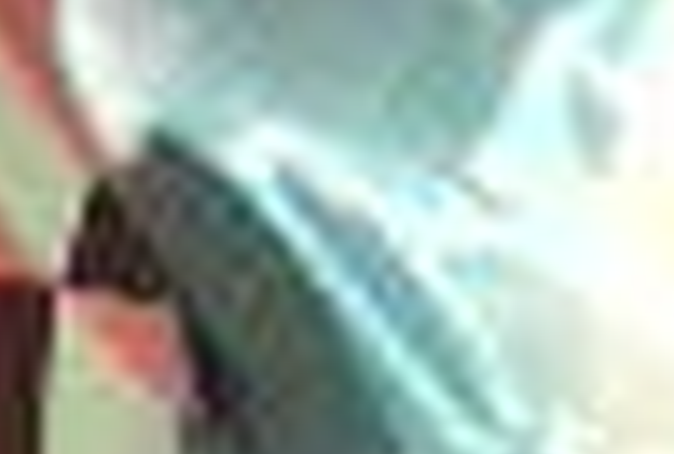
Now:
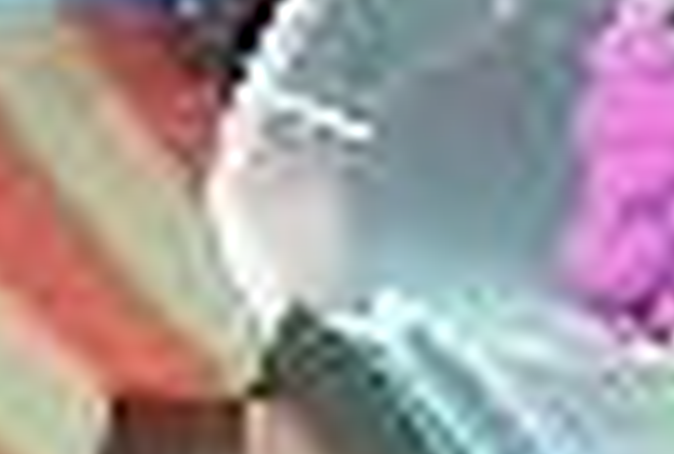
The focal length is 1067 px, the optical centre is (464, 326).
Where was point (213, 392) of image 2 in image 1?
[20, 274]
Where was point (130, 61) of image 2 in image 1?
out of view
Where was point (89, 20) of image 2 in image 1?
out of view
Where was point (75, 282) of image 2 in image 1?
out of view
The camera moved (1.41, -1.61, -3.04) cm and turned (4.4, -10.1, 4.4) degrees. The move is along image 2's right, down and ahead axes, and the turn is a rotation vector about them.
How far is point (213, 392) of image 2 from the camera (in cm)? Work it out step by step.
In image 1: (20, 274)
Lens distortion: too large to triangulate
Depth: about 179.3 cm
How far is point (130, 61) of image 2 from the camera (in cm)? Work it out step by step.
In image 1: out of view, so can't triangulate
Depth: about 206.7 cm
